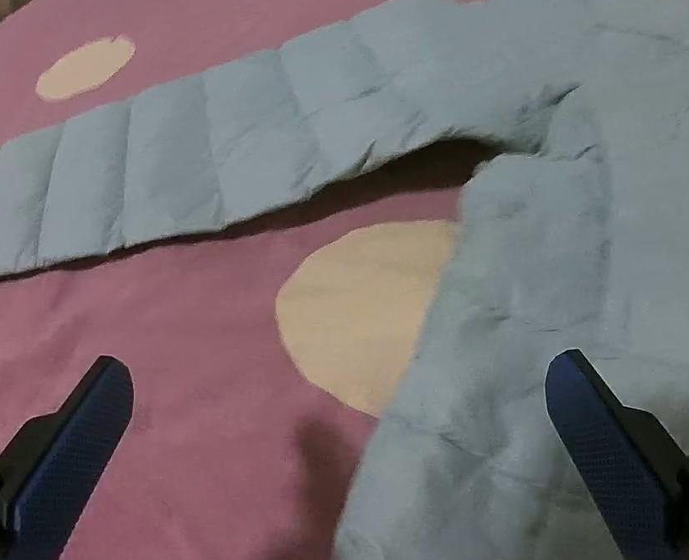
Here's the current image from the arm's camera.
the pink bedspread @ [165, 327] observed depth: 21.1cm.
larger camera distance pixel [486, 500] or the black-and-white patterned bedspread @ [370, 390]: Not in the image.
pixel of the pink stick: Not in the image.
distance from camera to pixel [116, 205]: 24.9cm.
